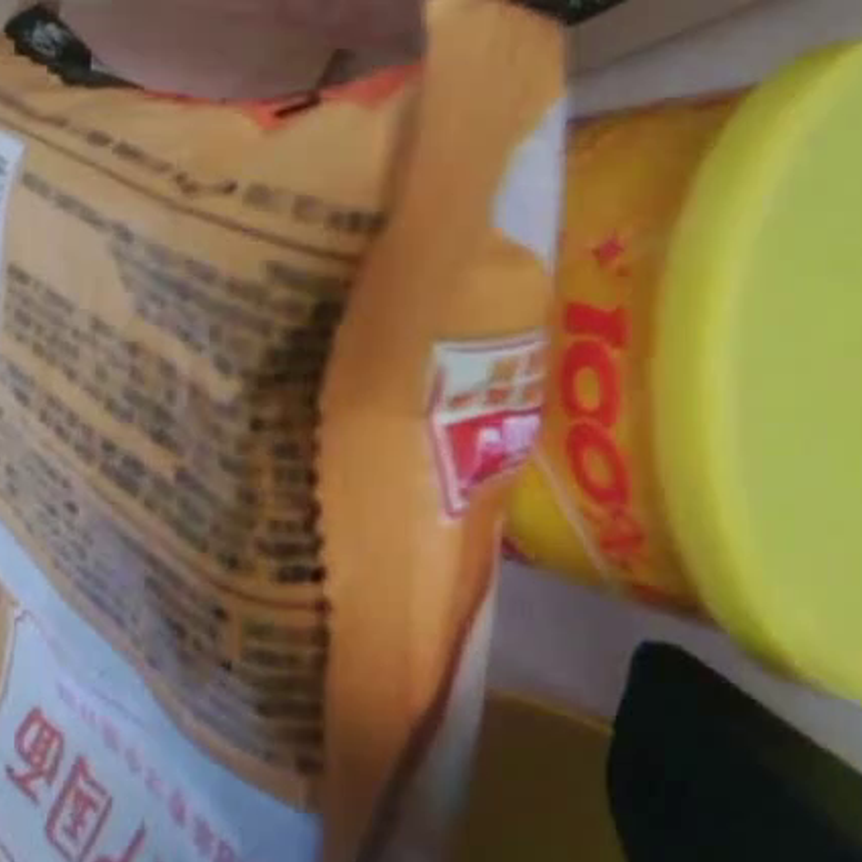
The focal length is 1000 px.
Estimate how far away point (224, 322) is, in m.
0.10
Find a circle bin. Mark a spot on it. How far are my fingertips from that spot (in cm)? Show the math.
Where the fingertips would meet: pixel (299, 713), depth ≈ 12.0 cm
Circle bin: pixel (743, 466), depth ≈ 9.6 cm
Ahead = object depth - fingertip depth = 9.6 - 12.0 = -2.4 cm
Right of the fingertips ≈ 4.2 cm
Down from the fingertips ≈ -3.0 cm
Distance = √(ahead² + right² + down²) = √((-2.4)² + 4.2² + (-3.0)²) = 5.7 cm
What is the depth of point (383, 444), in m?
0.10
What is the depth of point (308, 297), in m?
0.09
